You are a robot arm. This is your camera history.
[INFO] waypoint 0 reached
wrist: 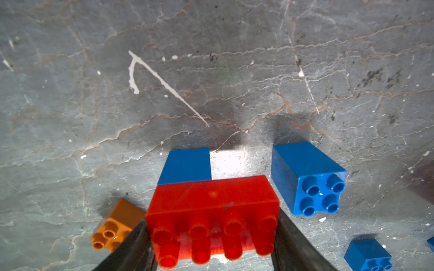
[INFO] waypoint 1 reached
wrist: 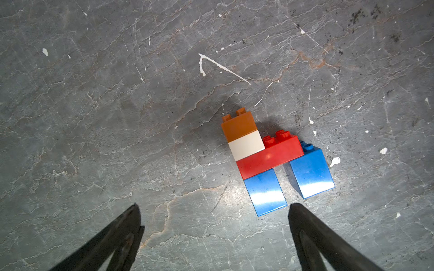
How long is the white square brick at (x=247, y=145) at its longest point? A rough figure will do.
approx. 31 mm
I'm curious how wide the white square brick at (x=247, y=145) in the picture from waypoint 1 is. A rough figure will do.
approx. 19 mm
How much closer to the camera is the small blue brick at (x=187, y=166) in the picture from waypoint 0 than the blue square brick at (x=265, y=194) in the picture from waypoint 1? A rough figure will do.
47 mm
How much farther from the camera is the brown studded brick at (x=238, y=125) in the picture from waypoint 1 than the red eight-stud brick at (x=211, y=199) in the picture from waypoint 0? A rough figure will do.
74 mm
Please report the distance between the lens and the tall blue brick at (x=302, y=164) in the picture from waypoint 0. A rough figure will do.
approx. 102 mm
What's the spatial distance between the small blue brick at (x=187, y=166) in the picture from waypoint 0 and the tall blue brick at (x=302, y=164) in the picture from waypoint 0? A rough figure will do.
approx. 77 mm
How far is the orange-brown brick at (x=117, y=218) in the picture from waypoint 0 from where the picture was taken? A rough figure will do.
approx. 123 mm
